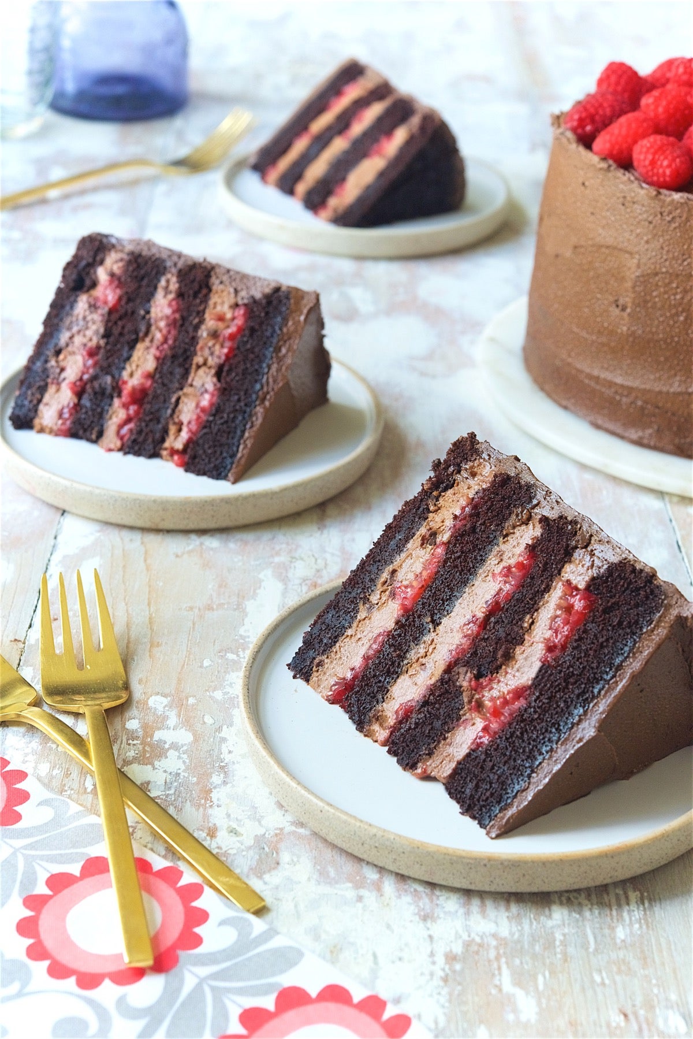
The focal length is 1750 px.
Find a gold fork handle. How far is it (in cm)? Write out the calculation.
Pixel: (118, 843)
Edge pixels: (93, 708), (140, 965)
Size in the image = √((140 - 93)² + (965 - 708)²) = 261 px
Physical size ≈ 8.6 cm
Depth = focal length × physical size / size in the image = 1750 × 8.6 / 261 = 57.7 cm
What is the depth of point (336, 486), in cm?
76.7
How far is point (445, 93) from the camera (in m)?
1.31
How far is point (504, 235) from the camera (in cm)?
105.8
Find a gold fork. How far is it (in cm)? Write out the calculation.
Pixel: (93, 704)
Edge pixels: (59, 576), (144, 967)
Size in the image = √((144 - 59)² + (967 - 576)²) = 400 px
Physical size ≈ 14.3 cm
Depth = focal length × physical size / size in the image = 1750 × 14.3 / 400 = 62.6 cm
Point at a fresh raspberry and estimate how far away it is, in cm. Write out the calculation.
Pixel: (623, 137)
Edge pixels: (600, 155), (648, 115)
Size in the image = √((648 - 600)² + (155 - 115)²) = 62 px
Physical size ≈ 2.7 cm
Depth = focal length × physical size / size in the image = 1750 × 2.7 / 62 = 76.2 cm
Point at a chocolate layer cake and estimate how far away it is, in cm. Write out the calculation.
Pixel: (172, 359)
Edge pixels: (36, 346), (328, 374)
Size in the image = √((328 - 36)² + (374 - 346)²) = 293 px
Physical size ≈ 13.0 cm
Depth = focal length × physical size / size in the image = 1750 × 13.0 / 293 = 77.6 cm
